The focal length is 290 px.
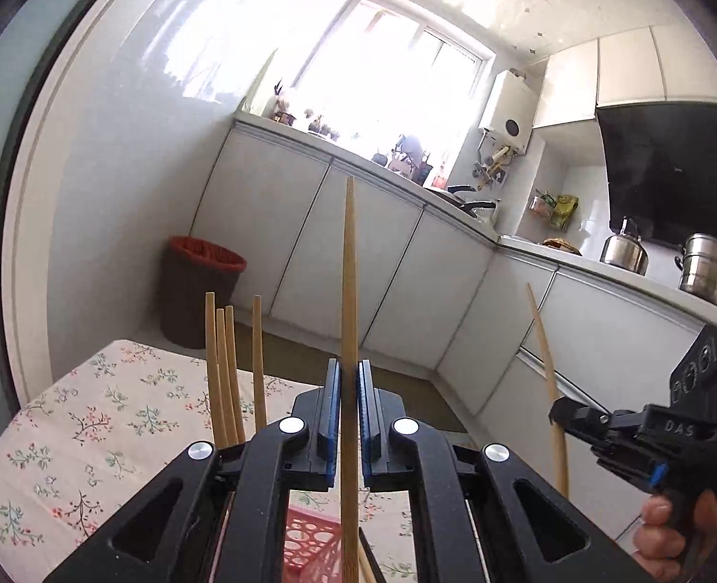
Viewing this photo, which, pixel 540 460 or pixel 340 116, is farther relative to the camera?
pixel 340 116

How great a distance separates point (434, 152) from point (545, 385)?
1.528 meters

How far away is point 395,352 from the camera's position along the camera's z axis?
4.183ft

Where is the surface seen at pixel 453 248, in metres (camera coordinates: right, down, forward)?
(0.400, -0.182, 1.183)

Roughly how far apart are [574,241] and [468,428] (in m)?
1.190

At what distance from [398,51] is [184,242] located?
5.915 ft

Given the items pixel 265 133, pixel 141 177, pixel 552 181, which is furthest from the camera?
pixel 552 181

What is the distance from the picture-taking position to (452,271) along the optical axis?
121.2 centimetres

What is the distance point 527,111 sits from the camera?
144.9 centimetres

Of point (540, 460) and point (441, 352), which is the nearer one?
point (540, 460)

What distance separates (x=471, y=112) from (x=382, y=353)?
64.17 inches

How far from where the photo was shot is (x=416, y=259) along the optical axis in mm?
1163

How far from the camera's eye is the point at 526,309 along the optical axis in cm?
95.4

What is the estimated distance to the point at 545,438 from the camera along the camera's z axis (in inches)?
26.61

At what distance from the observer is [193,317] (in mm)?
785

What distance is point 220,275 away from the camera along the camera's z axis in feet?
2.512

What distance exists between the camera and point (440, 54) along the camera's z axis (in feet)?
4.982

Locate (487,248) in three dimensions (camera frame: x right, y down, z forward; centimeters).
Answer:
(57.9, -19.4, 121.7)

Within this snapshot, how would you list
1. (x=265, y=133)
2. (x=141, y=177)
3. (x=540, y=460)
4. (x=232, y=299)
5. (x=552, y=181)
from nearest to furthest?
(x=141, y=177) → (x=540, y=460) → (x=265, y=133) → (x=232, y=299) → (x=552, y=181)

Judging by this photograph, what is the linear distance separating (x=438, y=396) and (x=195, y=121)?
1392 mm

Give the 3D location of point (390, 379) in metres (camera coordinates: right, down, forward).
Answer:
(0.141, 0.381, 1.229)

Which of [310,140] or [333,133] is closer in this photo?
[310,140]

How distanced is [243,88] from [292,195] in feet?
1.474
